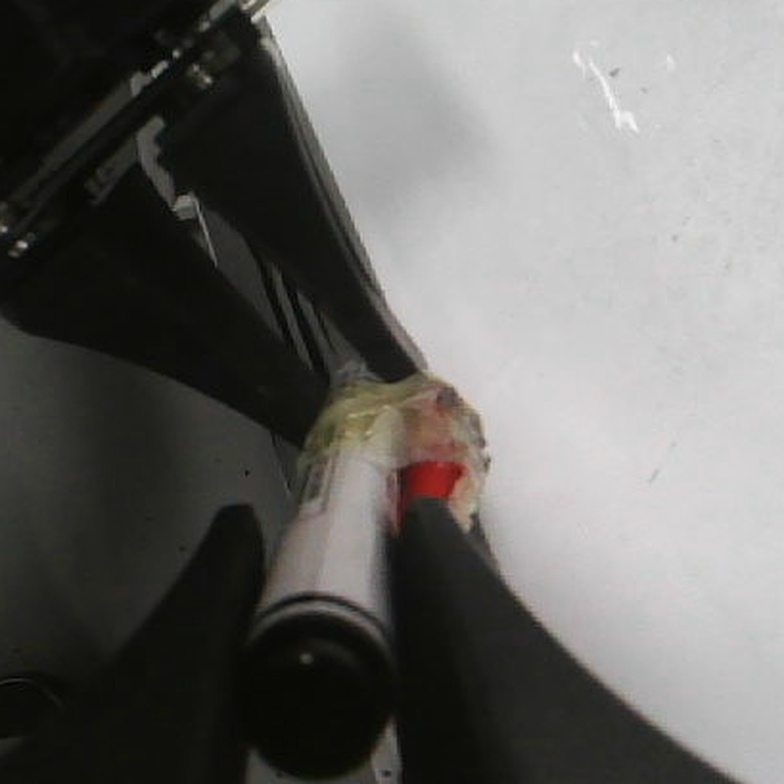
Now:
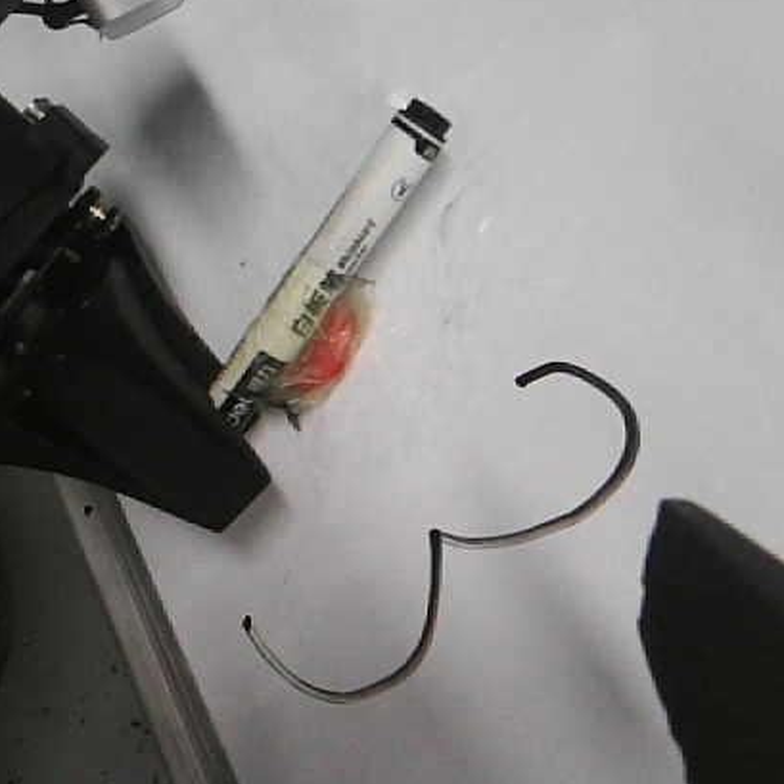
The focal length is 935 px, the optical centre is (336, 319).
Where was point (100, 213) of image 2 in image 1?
moved
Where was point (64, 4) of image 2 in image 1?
moved
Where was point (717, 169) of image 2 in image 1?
out of view
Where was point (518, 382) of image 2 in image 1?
out of view
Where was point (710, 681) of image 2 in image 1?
on the gripper
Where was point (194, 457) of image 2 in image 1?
moved
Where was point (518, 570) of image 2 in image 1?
out of view
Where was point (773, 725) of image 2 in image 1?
on the gripper
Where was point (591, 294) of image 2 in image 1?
out of view
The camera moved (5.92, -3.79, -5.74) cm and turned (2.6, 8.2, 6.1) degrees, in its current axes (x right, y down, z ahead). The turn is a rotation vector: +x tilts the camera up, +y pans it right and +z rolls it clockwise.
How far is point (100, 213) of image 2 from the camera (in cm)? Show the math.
In image 1: it moved, so can't triangulate
Estimated depth ≈ 26.5 cm
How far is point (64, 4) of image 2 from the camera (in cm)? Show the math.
In image 1: it moved, so can't triangulate
Estimated depth ≈ 24.7 cm
